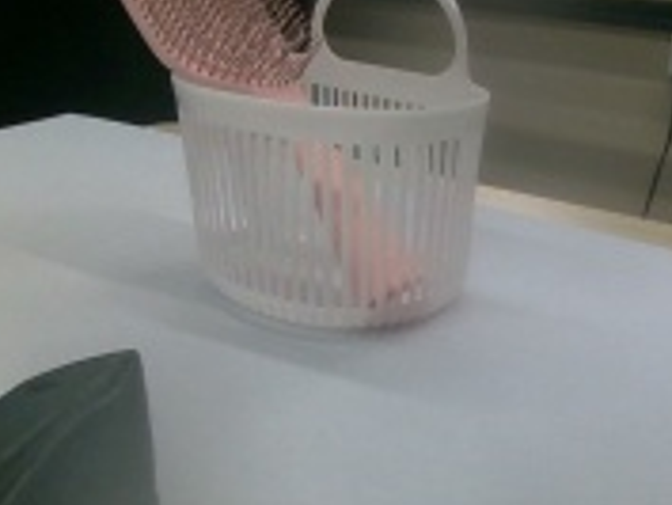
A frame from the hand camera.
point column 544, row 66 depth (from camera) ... 157.5 centimetres
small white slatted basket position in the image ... column 328, row 218
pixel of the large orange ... Large orange not found
